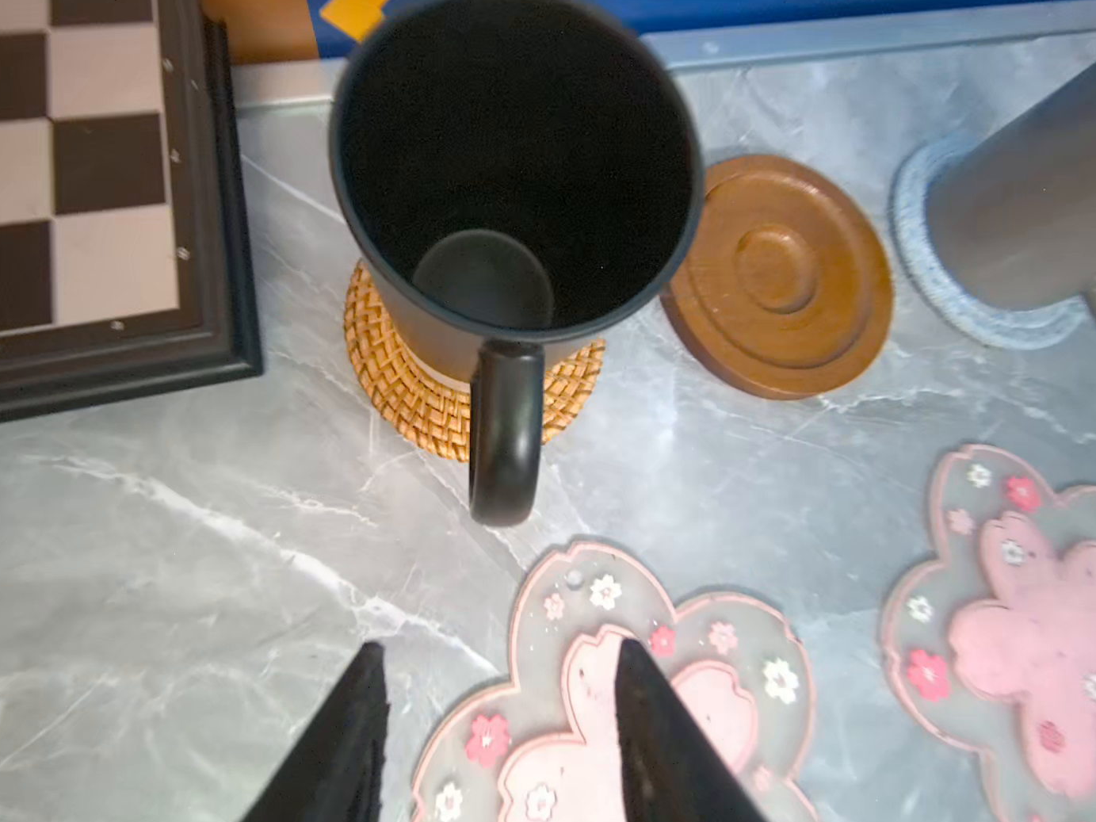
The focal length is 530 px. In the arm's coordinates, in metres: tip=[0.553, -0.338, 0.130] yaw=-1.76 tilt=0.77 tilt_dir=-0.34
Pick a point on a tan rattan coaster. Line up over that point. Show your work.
Tan rattan coaster: pixel (411, 388)
Going straight down, the gripper lands at: (452, 607)
Error right in the picture ≈ -0.018 m
Error up in the picture ≈ 0.076 m
Picture right, in the arm's axes = (cos(yaw), sin(yaw)) = (cos(-1.76), sin(-1.76)) = (-0.188, -0.982)
Picture up, in the arm's axes = (-sin(yaw), cos(yaw)) = (0.982, -0.188)
Move = error right × picture right + error up × picture up = -0.018 × (-0.188, -0.982) + 0.076 × (0.982, -0.188) = (0.078, 0.003) m
Goal = tip + move = (0.553, -0.338) + (0.078, 0.003) = (0.631, -0.335) m
Length of the move = √(0.078² + 0.003²) = 0.078 m
Lined up to begin with (within 0.02 m)? 0.078 ≥ 0.02, so no
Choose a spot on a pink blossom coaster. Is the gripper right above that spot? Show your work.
Pink blossom coaster: pixel (593, 726)
Going straight down, the gripper lands at: (452, 607)
Error right in the picture ≈ 0.052 m
Error up in the picture ≈ -0.038 m
Picture right, in the arm's axes = (cos(yaw), sin(yaw)) = (cos(-1.76), sin(-1.76)) = (-0.188, -0.982)
Picture up, in the arm's axes = (-sin(yaw), cos(yaw)) = (0.982, -0.188)
Move = error right × picture right + error up × picture up = 0.052 × (-0.188, -0.982) + (-0.038) × (0.982, -0.188) = (-0.047, -0.044) m
Goal = tip + move = (0.553, -0.338) + (-0.047, -0.044) = (0.506, -0.382) m
Length of the move = √((-0.047)² + (-0.044)²) = 0.064 m
Lined up (within 0.02 m)? 0.064 ≥ 0.02, so no
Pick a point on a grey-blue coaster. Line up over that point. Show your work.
Grey-blue coaster: pixel (945, 288)
Going straight down, the gripper lands at: (452, 607)
Error right in the picture ≈ 0.232 m
Error up in the picture ≈ 0.129 m
Picture right, in the arm's axes = (cos(yaw), sin(yaw)) = (cos(-1.76), sin(-1.76)) = (-0.188, -0.982)
Picture up, in the arm's axes = (-sin(yaw), cos(yaw)) = (0.982, -0.188)
Move = error right × picture right + error up × picture up = 0.232 × (-0.188, -0.982) + 0.129 × (0.982, -0.188) = (0.083, -0.252) m
Goal = tip + move = (0.553, -0.338) + (0.083, -0.252) = (0.636, -0.590) m
Length of the move = √(0.083² + (-0.252)²) = 0.265 m
Lined up to begin with (within 0.02 m)? 0.265 ≥ 0.02, so no
